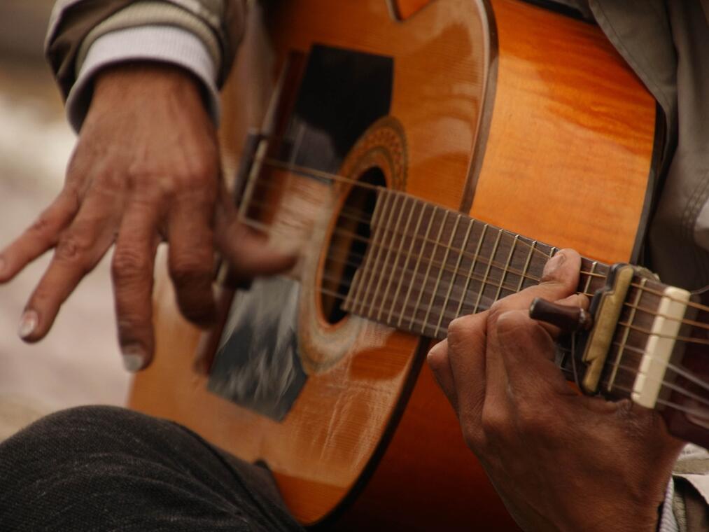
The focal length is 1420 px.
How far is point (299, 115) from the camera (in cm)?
87.9
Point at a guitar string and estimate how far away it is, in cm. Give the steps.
Position in the image: (364, 185)
Edges: (255, 157), (553, 247)
Span in pixels = √((553 - 255)² + (247 - 157)²) = 311 px
Actual span ≈ 18.6 cm
Distance = focal length × actual span / span in pixels = 1420 × 18.6 / 311 = 84.9 cm
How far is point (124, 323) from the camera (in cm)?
75.9
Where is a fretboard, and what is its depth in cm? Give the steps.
Position in the image: (443, 265)
Edges: (358, 269), (607, 265)
Span in pixels = √((607 - 358)² + (269 - 265)²) = 249 px
Actual span ≈ 12.0 cm
Distance = focal length × actual span / span in pixels = 1420 × 12.0 / 249 = 68.4 cm
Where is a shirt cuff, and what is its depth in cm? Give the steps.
Position in the image: (143, 51)
Edges: (76, 76), (208, 54)
Span in pixels = √((208 - 76)² + (76 - 54)²) = 134 px
Actual span ≈ 7.6 cm
Distance = focal length × actual span / span in pixels = 1420 × 7.6 / 134 = 80.5 cm
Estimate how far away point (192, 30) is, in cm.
81.9
